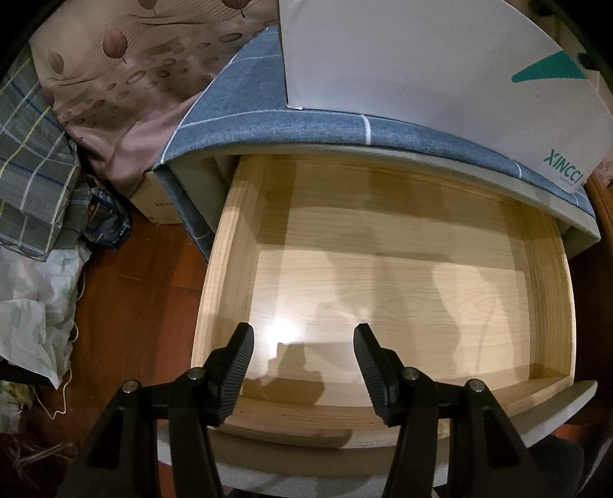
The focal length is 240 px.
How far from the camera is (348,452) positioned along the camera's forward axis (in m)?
0.11

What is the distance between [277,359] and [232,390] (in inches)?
5.26

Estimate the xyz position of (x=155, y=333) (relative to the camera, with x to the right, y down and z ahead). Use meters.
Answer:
(-0.382, 0.181, 0.506)

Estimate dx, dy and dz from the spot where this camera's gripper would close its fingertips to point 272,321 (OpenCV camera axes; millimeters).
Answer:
(-28, 19, 85)

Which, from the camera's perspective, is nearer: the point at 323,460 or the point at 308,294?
the point at 323,460

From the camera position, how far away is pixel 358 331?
0.327 feet

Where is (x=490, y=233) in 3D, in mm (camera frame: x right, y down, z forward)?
(249, -40, 240)

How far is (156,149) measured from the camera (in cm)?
38.5

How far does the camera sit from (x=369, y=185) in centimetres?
26.6

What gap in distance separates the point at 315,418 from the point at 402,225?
0.21 m

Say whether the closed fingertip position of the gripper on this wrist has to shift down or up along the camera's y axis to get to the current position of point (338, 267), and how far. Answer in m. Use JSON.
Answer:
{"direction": "up", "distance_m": 0.031}

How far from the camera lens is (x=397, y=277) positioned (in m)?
0.23

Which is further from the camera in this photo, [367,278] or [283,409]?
[367,278]

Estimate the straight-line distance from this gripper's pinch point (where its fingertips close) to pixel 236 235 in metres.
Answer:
0.09

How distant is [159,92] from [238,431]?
611 millimetres

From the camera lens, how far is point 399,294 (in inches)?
8.69

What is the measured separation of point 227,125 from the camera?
11.9cm

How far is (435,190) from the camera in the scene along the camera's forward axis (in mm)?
263

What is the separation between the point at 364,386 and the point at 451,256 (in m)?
0.17

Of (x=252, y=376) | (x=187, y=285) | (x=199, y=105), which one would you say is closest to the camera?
(x=199, y=105)

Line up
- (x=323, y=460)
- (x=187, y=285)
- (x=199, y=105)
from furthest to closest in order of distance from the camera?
(x=187, y=285) → (x=199, y=105) → (x=323, y=460)

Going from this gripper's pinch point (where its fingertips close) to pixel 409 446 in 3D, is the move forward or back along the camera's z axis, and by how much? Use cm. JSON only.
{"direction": "back", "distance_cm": 9.0}

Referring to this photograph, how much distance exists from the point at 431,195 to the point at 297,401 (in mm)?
281

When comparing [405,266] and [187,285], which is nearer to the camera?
[405,266]

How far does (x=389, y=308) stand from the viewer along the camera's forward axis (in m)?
0.22

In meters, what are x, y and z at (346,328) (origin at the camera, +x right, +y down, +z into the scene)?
(0.040, 0.061, 0.212)

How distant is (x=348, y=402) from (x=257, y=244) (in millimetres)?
180
